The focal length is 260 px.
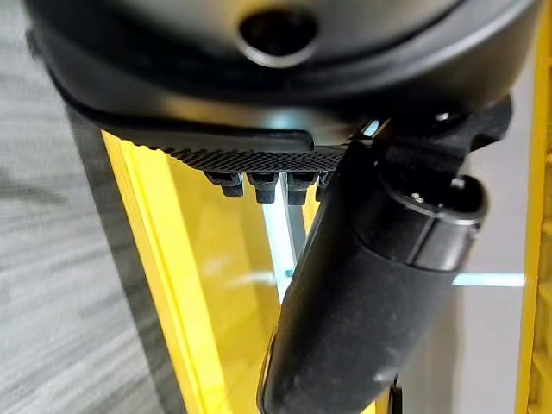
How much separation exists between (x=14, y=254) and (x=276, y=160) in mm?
641

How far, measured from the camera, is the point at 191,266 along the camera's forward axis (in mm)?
591

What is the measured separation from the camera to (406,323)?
0.060 m

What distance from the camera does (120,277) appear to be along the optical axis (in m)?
0.643

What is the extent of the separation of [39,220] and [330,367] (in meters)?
0.666

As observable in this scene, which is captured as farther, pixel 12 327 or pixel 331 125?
pixel 12 327

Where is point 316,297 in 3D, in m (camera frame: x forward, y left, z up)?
(0.065, -0.007, -0.020)

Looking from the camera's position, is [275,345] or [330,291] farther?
[275,345]

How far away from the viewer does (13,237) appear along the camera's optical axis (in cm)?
47.5

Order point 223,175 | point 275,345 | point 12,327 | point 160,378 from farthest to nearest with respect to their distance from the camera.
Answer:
point 160,378
point 12,327
point 223,175
point 275,345

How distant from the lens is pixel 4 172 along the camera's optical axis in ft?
1.532

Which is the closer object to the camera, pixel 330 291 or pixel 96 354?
pixel 330 291

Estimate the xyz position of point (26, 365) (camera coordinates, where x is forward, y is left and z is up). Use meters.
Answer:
(0.484, 0.497, -0.280)

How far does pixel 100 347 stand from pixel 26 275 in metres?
0.228

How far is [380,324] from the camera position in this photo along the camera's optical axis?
61 millimetres

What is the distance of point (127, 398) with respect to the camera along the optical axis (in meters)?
0.650

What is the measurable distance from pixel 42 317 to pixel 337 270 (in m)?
0.696

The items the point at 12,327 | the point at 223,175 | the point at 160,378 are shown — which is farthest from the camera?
the point at 160,378

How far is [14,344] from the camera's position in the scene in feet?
1.543

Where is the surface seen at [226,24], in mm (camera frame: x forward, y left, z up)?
(39, 9, 29)

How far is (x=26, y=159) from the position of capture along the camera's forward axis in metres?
0.494

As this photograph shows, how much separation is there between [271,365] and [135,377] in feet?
2.588

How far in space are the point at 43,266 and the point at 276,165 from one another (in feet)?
2.130
